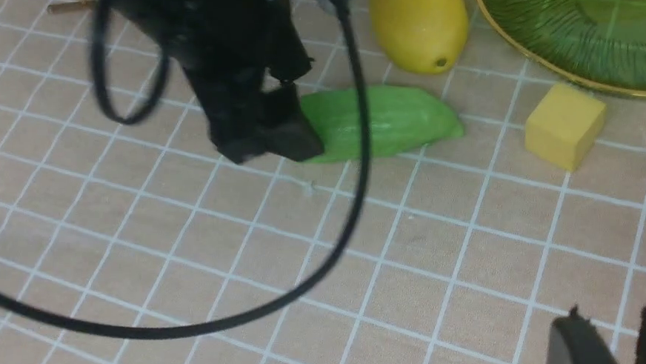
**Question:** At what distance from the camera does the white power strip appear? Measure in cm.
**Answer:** This image doesn't seem to have a white power strip in it.

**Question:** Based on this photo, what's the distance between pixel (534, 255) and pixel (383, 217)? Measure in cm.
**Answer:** about 9.9 cm

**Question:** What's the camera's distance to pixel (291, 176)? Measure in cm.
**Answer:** about 47.7 cm

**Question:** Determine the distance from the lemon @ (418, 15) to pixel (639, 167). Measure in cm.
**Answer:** about 17.3 cm

